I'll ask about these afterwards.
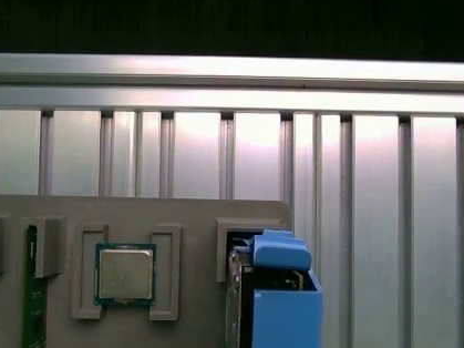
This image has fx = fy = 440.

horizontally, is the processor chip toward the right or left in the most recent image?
left
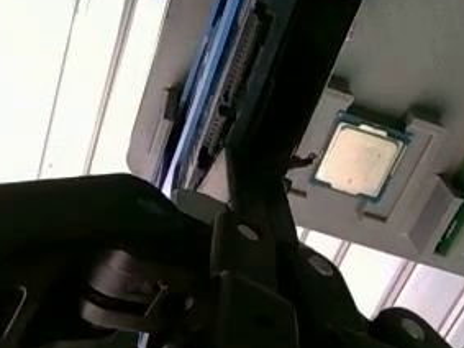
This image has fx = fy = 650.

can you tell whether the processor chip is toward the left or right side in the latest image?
right
